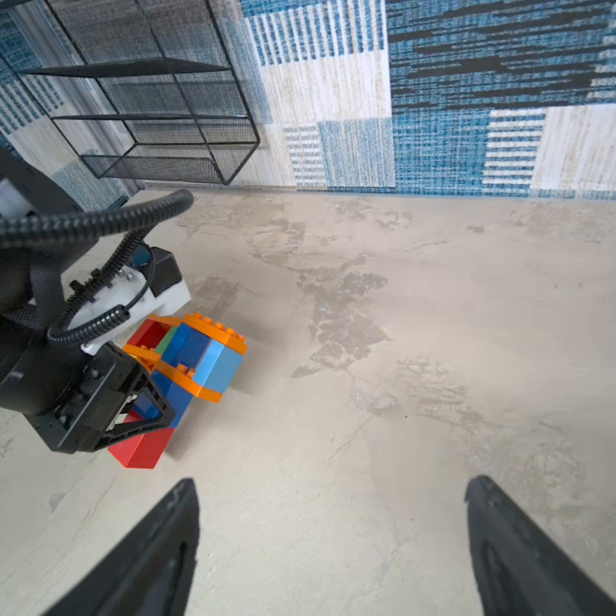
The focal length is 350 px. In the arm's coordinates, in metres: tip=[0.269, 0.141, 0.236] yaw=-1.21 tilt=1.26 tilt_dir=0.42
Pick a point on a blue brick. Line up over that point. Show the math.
Blue brick: pixel (220, 362)
Going straight down, the gripper lands at: (393, 615)
Offset right in the picture: about -0.143 m
Offset up in the picture: about 0.171 m
Picture right, in the arm's axes = (cos(yaw), sin(yaw)) = (cos(-1.21), sin(-1.21)) = (0.353, -0.936)
Picture up, in the arm's axes = (-sin(yaw), cos(yaw)) = (0.936, 0.353)
Move = offset right * picture right + offset up * picture up = -0.143 * (0.353, -0.936) + 0.171 * (0.936, 0.353) = (0.110, 0.194) m
Target = tip + move = (0.269, 0.141) + (0.110, 0.194) = (0.379, 0.335) m
Length of the move = sqrt(0.110^2 + 0.194^2) = 0.223 m
Lined up before the move (within 0.02 m)? 0.223 >= 0.02, so no
